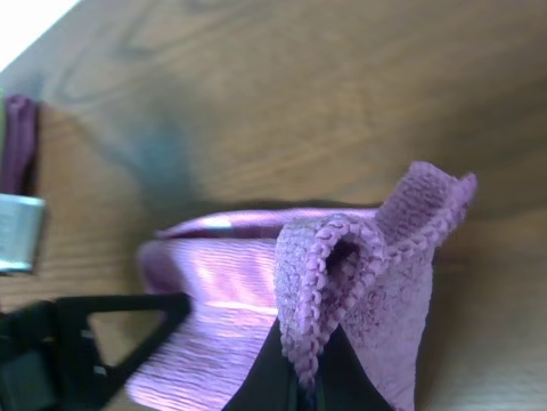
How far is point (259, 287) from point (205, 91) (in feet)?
0.510

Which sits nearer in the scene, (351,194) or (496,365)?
(496,365)

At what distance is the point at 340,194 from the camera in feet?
0.683

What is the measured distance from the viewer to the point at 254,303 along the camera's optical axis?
219mm

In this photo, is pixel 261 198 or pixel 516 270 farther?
pixel 261 198

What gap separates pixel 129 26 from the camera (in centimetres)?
35.4

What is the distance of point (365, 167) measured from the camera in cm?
20.1

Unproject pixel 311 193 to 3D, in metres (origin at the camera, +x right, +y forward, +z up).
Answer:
(0.023, 0.219, 0.007)

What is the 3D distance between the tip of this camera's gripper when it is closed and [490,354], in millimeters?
113

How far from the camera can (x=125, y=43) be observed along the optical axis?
354mm

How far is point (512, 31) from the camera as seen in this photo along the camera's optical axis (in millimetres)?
166

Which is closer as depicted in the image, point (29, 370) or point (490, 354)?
point (490, 354)

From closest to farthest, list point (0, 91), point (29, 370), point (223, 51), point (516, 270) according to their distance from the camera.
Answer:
1. point (516, 270)
2. point (29, 370)
3. point (223, 51)
4. point (0, 91)

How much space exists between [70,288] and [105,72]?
0.207 meters

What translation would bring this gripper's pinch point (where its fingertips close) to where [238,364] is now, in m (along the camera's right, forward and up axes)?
(-0.027, 0.125, -0.059)

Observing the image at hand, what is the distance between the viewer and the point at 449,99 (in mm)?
179

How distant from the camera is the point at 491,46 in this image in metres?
0.171

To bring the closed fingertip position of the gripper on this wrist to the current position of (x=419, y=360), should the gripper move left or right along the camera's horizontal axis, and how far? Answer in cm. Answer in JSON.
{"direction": "right", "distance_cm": 6.4}

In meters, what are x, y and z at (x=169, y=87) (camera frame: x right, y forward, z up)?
(-0.084, 0.308, 0.097)

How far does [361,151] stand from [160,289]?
170 mm

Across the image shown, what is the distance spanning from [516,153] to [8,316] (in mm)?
248

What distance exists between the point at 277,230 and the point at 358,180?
5.6cm

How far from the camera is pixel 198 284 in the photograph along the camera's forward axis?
0.245 metres

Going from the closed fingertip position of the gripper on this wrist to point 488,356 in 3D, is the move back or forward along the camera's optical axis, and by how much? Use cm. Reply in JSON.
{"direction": "forward", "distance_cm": 6.2}

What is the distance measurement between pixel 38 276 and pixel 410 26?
406 mm

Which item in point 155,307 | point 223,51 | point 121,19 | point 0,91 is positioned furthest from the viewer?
point 0,91

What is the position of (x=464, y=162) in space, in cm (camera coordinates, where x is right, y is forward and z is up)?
(9.3, 17.2, 2.1)
